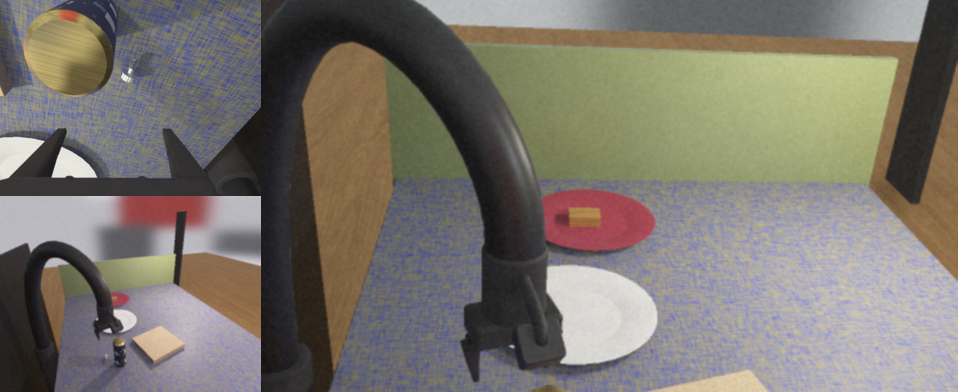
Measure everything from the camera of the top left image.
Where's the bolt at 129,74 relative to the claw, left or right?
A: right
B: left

A: right

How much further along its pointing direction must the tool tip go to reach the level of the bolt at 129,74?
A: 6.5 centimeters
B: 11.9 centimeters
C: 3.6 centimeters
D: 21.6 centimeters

B: 11.9 centimeters

